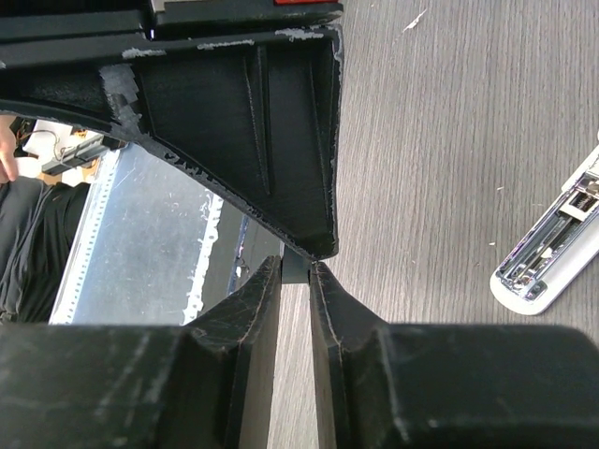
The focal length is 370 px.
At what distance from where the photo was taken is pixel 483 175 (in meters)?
0.230

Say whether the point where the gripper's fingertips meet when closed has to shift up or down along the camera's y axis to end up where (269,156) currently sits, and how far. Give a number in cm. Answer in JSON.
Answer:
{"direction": "up", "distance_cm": 4.0}

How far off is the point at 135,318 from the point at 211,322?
442mm

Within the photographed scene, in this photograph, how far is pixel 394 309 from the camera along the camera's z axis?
24.5 centimetres

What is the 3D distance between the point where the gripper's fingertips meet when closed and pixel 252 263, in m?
0.207

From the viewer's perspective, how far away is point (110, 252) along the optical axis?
1.900ft

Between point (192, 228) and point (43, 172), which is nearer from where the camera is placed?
point (192, 228)

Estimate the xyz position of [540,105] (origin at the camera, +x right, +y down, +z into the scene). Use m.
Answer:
(0.144, -0.072, 0.218)

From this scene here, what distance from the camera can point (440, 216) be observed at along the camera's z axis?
0.792 ft

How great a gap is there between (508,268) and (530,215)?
1.52 inches

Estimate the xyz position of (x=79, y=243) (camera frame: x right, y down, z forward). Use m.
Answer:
(-0.421, 0.037, 0.690)

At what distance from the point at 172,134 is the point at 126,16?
3.1 cm

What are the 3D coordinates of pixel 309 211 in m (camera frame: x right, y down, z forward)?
(0.003, -0.004, 0.132)

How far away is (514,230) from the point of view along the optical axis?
210 millimetres

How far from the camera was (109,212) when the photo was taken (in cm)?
63.1

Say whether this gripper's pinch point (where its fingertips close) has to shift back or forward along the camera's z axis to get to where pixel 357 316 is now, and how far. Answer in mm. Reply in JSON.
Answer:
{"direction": "back", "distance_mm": 62}

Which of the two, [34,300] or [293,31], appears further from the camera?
[34,300]

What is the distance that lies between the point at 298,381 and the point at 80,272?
0.530 metres

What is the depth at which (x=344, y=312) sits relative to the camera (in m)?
0.090

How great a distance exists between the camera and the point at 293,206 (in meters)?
0.129

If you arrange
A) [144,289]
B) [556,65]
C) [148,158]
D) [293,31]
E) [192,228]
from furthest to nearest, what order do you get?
1. [148,158]
2. [144,289]
3. [192,228]
4. [556,65]
5. [293,31]

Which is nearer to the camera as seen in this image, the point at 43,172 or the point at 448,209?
the point at 448,209

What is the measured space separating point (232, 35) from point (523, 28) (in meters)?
0.232

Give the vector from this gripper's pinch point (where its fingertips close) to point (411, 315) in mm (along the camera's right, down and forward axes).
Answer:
(74, 41, 87)

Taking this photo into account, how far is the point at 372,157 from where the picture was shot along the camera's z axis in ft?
0.957

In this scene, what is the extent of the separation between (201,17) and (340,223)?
0.723 ft

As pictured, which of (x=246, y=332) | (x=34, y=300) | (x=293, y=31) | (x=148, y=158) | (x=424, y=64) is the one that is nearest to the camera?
(x=246, y=332)
